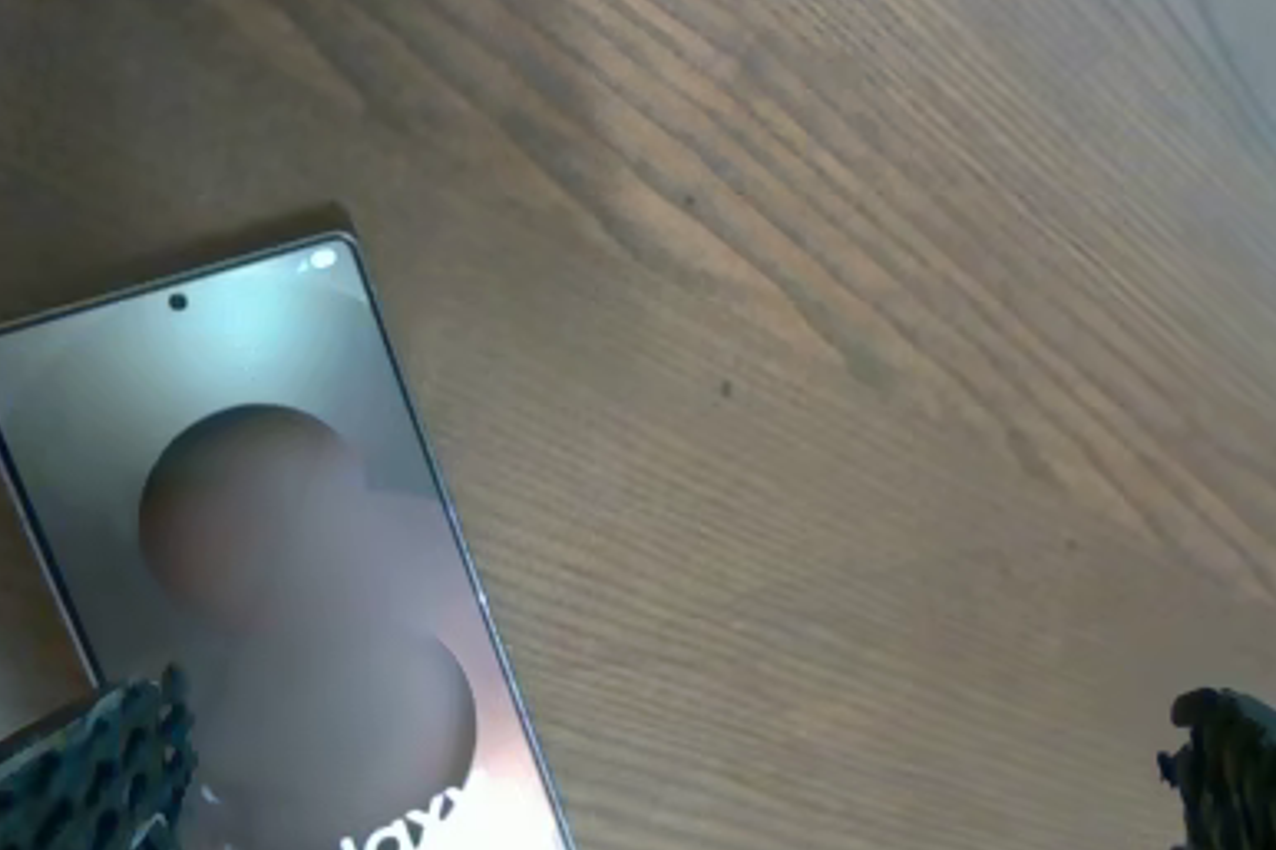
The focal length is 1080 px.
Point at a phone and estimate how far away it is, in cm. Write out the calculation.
Pixel: (190, 401)
Edges: (121, 680), (468, 552)
Span in pixels = sqrt((468 - 121)^2 + (680 - 552)^2) = 370 px
Actual span: about 7.3 cm
Distance from the camera = focal length * actual span / span in pixels = 1080 * 7.3 / 370 = 21.3 cm
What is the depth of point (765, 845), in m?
0.306
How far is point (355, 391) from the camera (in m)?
0.232
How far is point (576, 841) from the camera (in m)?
0.271
